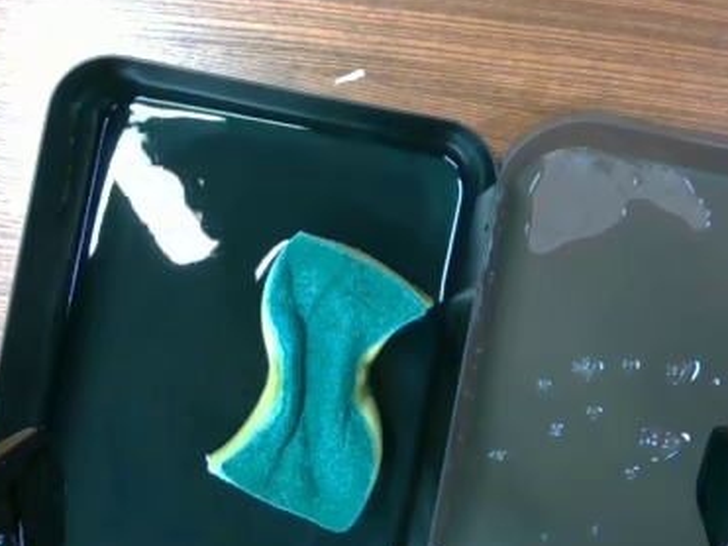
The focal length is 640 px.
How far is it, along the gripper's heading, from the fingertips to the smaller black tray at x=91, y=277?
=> 186 millimeters from the fingertips.
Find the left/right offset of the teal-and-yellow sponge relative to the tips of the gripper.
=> 24 millimeters left to line up with the teal-and-yellow sponge.
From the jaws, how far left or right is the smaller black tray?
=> Close to 136 millimeters left.
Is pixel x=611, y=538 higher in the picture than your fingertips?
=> No.
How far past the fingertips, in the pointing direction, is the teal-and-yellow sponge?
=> Something like 143 millimeters.
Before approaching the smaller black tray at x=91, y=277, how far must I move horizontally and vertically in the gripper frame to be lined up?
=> To center the smaller black tray at x=91, y=277 on the tool axis, the gripper moves 136 millimeters left and 75 millimeters down.
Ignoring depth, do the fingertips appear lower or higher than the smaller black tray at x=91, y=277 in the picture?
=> In the picture, the fingertips appear lower than the smaller black tray at x=91, y=277.
